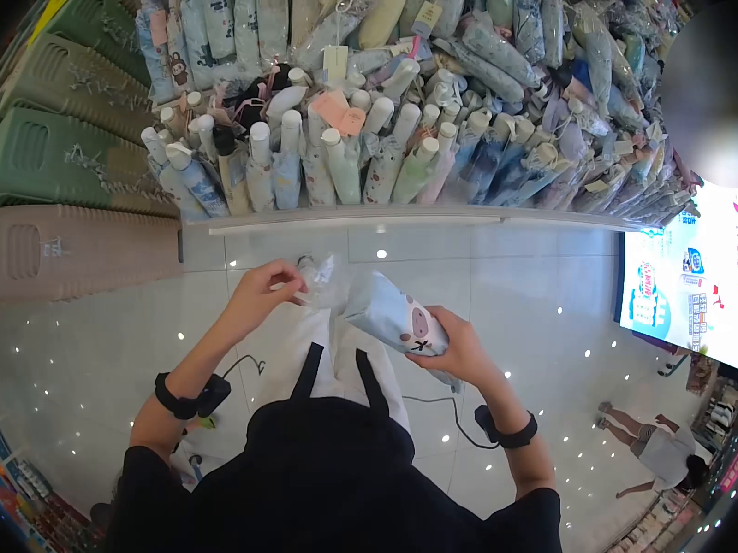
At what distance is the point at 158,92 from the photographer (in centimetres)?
39.2

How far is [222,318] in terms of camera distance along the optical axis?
11.37 inches

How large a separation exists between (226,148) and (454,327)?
0.485 m

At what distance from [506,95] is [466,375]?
0.492 m

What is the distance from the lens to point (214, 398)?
0.314 m

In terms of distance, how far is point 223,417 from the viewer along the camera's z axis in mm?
1319

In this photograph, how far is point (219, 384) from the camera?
31.7 centimetres

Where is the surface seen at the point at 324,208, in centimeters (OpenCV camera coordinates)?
(-10.7, -16.4, 67.3)

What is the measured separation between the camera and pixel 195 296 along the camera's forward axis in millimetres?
1350

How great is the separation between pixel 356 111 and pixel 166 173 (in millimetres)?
428

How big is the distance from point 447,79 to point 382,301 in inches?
16.17

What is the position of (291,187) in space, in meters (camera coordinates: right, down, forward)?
(-0.166, -0.193, 0.574)

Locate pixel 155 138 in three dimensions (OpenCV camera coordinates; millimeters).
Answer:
(-404, -265, 378)

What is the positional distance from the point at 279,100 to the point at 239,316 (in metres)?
0.345

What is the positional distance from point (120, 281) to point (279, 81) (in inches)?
38.24

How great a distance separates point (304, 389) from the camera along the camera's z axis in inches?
18.31

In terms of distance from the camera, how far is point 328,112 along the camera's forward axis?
402 mm

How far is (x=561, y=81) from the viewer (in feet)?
1.289
